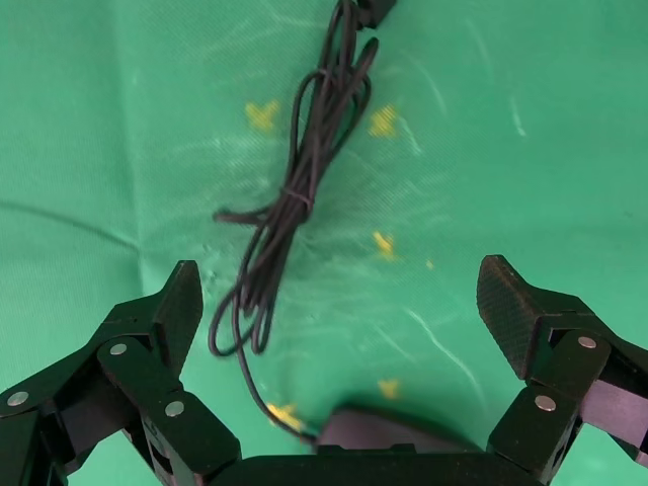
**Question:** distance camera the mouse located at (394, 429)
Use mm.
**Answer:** Approx. 222 millimeters

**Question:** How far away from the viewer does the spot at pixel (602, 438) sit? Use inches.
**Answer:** Approx. 11 inches

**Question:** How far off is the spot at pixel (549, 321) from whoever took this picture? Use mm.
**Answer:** Approx. 112 millimeters

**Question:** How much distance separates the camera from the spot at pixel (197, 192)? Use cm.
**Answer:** Approx. 19 centimeters

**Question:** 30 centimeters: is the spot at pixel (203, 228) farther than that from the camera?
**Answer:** No

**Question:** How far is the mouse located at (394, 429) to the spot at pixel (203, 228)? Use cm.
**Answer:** Approx. 14 centimeters

